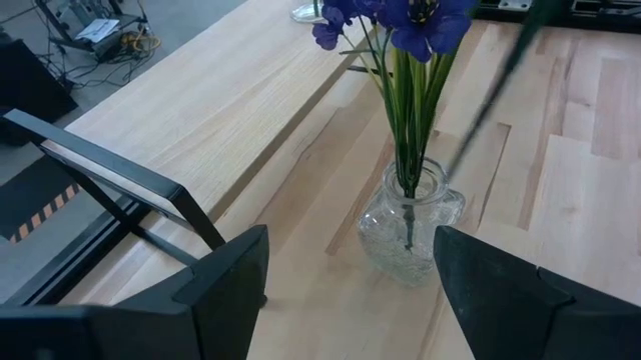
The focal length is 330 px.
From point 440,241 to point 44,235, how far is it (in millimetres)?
1979

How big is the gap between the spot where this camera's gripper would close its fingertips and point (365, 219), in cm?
14.9

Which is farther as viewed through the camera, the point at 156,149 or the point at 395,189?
the point at 156,149

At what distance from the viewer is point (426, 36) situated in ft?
0.439

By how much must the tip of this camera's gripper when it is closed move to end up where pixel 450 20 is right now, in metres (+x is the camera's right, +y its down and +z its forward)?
(0.040, -0.084, 0.018)

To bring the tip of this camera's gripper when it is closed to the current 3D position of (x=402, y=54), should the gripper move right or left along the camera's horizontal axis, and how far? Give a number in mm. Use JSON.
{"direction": "right", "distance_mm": 30}

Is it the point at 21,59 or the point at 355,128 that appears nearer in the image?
the point at 355,128

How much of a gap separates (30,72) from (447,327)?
102.65 inches

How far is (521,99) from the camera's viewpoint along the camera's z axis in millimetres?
443

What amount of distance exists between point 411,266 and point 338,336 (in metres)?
0.095

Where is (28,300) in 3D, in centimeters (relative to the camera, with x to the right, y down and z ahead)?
(-30.8, 12.3, 33.6)

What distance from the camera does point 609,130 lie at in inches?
15.24

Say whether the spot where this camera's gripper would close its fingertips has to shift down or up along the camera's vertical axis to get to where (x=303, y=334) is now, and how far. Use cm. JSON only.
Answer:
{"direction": "down", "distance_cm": 11.8}

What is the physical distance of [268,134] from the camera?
248 mm

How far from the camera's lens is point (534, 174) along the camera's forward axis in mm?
363

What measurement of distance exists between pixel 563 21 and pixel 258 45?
53.0cm

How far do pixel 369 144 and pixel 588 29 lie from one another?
1.429 ft

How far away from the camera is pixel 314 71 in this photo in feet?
0.969

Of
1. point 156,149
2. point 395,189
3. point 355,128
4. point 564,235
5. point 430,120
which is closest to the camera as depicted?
point 430,120

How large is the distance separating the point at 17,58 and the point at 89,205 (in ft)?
3.445

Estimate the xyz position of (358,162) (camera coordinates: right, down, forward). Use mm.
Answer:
(44, -26, 413)

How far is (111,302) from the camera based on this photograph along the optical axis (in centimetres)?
33.7

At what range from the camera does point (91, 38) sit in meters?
2.503

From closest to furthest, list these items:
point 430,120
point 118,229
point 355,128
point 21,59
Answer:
point 430,120
point 118,229
point 355,128
point 21,59

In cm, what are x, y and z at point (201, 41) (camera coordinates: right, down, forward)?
(-13.8, -16.1, 36.5)

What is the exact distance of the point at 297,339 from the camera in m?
0.288

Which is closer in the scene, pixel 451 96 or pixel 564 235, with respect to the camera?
pixel 564 235
